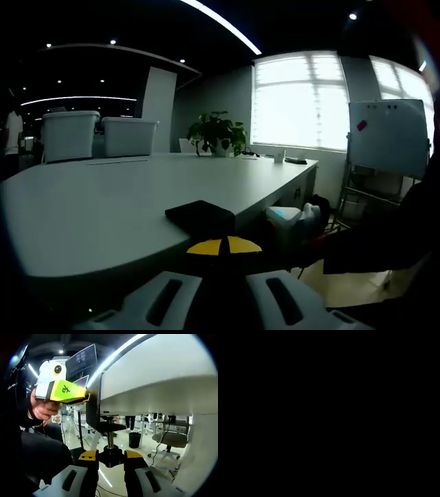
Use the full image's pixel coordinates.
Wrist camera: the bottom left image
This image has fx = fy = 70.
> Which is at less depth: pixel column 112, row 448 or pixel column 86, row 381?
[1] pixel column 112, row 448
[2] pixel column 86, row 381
1
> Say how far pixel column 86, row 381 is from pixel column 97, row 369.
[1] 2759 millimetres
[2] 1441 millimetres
1
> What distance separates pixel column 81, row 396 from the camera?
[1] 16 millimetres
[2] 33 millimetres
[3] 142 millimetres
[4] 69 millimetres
4
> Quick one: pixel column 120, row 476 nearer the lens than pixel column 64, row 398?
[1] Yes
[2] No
2
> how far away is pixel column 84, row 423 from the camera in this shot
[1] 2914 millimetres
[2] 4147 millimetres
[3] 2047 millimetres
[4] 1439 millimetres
4
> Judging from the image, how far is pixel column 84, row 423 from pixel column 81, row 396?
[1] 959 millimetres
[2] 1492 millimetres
2
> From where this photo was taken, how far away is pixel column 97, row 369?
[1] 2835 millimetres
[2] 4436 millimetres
1
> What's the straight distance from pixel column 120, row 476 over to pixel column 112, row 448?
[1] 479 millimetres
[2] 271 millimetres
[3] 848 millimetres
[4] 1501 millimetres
3
